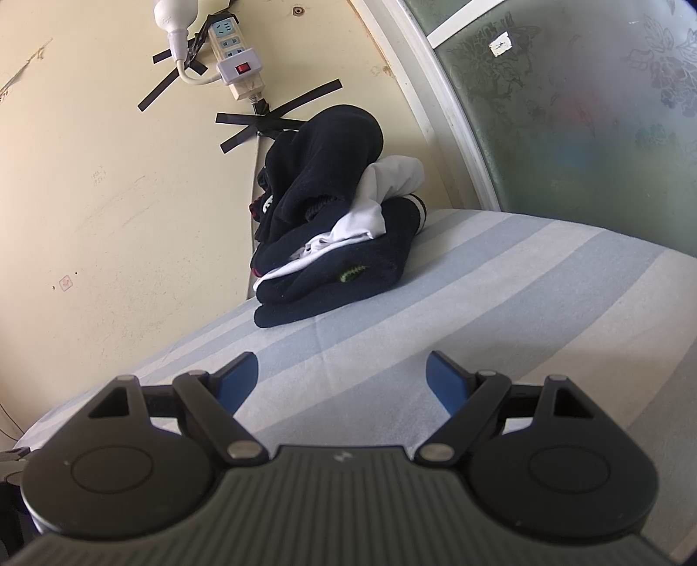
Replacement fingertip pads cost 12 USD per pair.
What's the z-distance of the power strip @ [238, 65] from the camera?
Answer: 38 centimetres
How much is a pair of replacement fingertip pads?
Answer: A pair of replacement fingertip pads costs 12 USD.
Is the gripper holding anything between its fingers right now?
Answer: No, it's empty.
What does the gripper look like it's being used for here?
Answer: It looks like it's being used to handle or fold clothes on a bed-like surface, though it's not holding anything yet.
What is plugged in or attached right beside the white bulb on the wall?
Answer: A power strip
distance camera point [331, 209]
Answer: 35 centimetres
